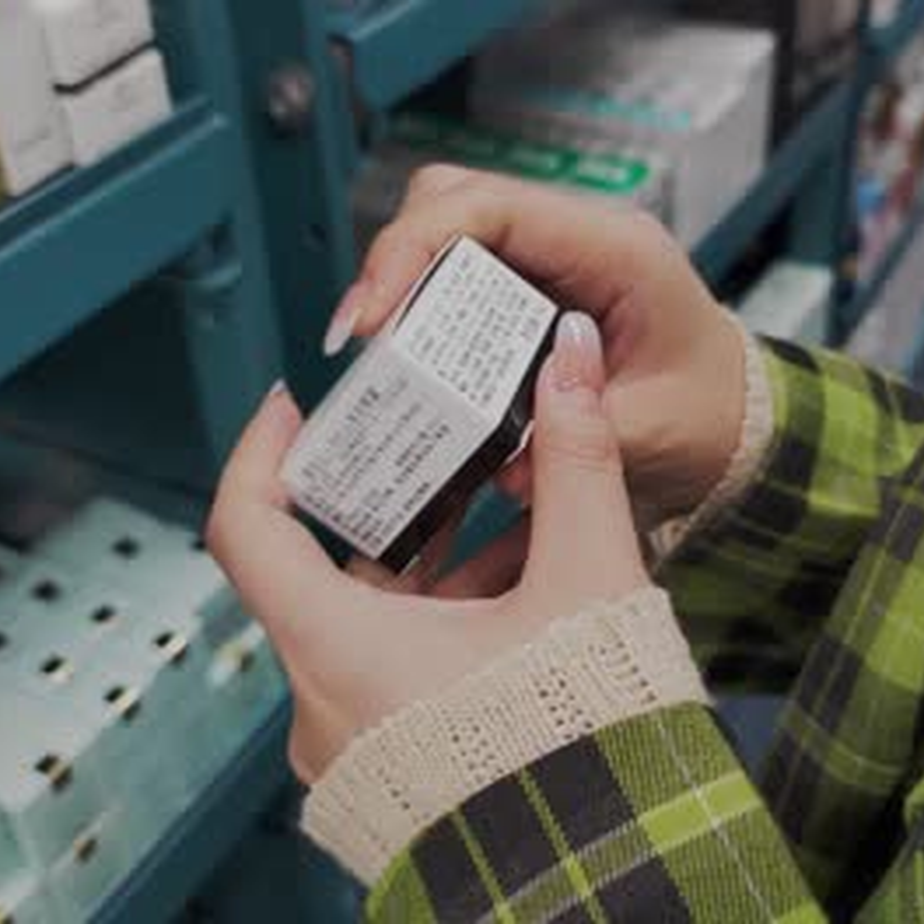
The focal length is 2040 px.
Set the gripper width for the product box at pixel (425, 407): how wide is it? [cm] 4.1cm
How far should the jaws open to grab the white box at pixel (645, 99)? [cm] 11.5cm
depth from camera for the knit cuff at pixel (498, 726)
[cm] 42.9cm
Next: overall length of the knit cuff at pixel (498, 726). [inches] 3.5in
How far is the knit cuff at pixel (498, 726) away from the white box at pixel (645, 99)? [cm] 41.2cm
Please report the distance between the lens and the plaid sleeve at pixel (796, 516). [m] 0.584m
